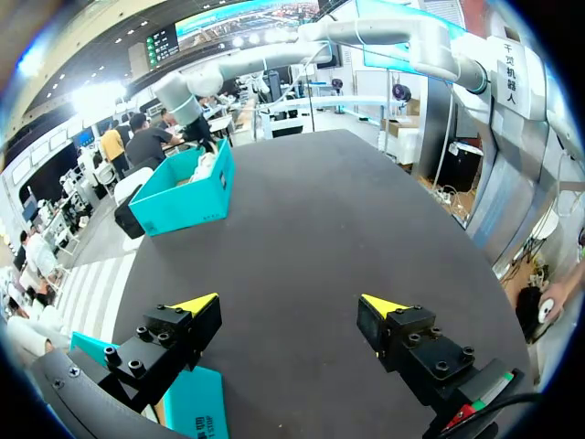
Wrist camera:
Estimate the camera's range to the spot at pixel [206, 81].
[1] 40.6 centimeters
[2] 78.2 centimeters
[1]
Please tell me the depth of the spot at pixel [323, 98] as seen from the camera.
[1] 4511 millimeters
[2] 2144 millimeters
[2]
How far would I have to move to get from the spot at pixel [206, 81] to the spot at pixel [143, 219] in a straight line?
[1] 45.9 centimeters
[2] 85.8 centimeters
[1]
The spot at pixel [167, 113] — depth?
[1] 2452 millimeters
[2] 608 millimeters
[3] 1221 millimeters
[1]
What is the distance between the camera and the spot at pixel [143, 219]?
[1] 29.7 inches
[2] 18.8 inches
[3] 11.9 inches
[2]
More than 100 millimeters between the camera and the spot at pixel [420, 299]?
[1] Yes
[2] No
[1]
